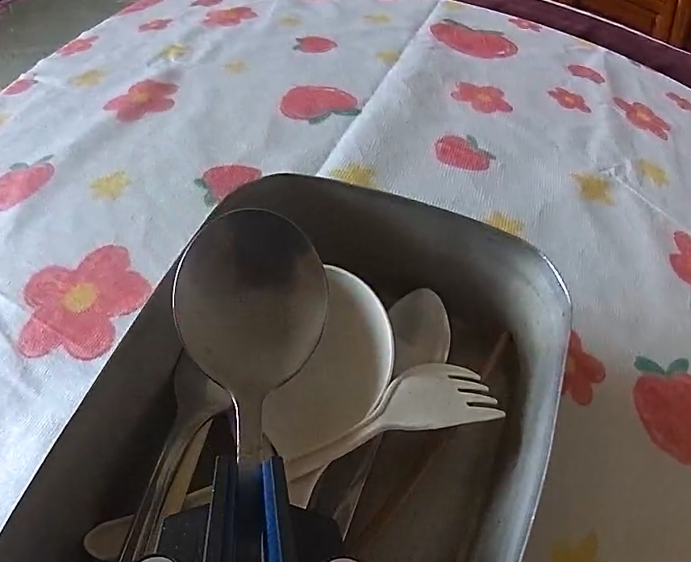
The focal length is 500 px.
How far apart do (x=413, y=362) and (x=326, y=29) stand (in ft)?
1.120

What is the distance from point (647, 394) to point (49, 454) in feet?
0.752

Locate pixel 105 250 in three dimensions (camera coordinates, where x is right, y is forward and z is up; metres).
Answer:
(-0.118, 0.227, 0.018)

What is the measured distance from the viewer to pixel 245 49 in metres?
0.374

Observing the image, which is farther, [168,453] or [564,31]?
[564,31]

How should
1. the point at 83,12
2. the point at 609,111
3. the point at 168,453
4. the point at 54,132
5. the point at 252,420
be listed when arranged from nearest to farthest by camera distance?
the point at 252,420 < the point at 168,453 < the point at 54,132 < the point at 609,111 < the point at 83,12

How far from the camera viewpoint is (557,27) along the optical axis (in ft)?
2.500

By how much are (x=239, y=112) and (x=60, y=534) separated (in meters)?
0.268

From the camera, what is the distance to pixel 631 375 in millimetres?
195

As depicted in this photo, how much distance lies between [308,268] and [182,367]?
6.2cm

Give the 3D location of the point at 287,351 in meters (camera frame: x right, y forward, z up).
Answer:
(-0.015, 0.129, -0.019)

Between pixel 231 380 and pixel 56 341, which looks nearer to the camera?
pixel 231 380

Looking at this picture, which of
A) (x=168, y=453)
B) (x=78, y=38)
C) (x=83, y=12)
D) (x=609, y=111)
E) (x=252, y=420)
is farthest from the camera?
(x=83, y=12)

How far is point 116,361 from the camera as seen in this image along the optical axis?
0.127 meters

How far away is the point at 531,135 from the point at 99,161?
0.276 m

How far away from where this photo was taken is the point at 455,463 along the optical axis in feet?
0.546

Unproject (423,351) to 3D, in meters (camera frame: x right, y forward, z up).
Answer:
(0.029, 0.179, -0.025)

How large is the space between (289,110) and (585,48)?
341 millimetres

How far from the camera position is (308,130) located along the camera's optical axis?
0.960 feet

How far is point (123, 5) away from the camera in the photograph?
1.604ft

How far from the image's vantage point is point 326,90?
12.83 inches

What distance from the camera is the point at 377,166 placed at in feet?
0.891

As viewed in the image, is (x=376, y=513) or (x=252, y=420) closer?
(x=252, y=420)
